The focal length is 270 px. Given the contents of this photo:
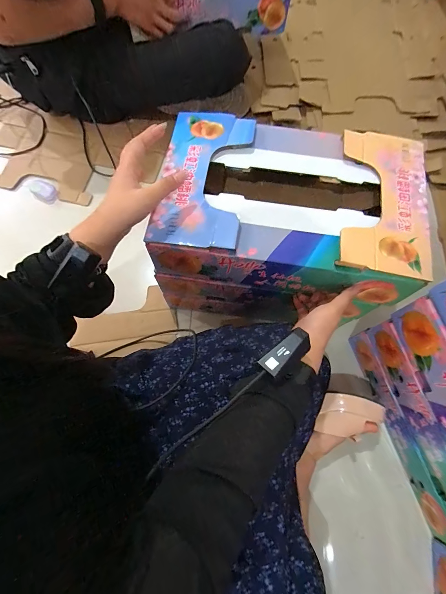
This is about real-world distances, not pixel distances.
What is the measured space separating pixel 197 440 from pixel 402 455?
49.1 cm

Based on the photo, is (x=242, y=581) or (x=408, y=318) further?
(x=408, y=318)

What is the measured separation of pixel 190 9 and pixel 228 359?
0.820 m

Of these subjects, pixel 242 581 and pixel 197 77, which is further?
pixel 197 77

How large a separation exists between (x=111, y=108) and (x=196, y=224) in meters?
0.668

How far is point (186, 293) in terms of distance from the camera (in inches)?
21.56

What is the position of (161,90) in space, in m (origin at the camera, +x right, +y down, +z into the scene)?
(-0.169, -0.559, 0.817)

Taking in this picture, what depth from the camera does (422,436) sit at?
446mm

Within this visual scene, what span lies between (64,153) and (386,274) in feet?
2.872

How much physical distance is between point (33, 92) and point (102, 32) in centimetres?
28.4

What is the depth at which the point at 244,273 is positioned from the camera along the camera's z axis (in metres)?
0.434

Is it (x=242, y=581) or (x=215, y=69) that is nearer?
(x=242, y=581)

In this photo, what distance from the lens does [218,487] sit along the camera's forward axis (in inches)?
9.28

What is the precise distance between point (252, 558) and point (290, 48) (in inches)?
49.83

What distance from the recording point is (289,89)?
0.881 metres

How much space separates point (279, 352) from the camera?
0.315m

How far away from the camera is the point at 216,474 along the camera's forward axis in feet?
0.796

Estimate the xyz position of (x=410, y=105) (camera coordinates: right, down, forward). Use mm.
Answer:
(556, -557, 893)

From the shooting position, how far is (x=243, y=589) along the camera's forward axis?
292 millimetres

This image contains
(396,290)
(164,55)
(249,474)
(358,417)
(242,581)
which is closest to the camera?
(249,474)

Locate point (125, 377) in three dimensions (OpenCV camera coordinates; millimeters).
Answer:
(-158, 134, 432)

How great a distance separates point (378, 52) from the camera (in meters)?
0.953

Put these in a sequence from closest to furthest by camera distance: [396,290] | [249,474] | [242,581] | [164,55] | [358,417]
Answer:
1. [249,474]
2. [242,581]
3. [396,290]
4. [358,417]
5. [164,55]
